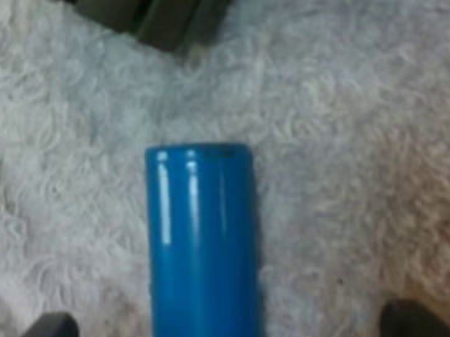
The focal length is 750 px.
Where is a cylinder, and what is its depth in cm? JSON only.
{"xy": [202, 189], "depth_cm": 12.1}
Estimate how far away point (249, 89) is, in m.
0.132
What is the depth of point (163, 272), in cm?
12.3
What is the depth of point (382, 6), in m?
0.123
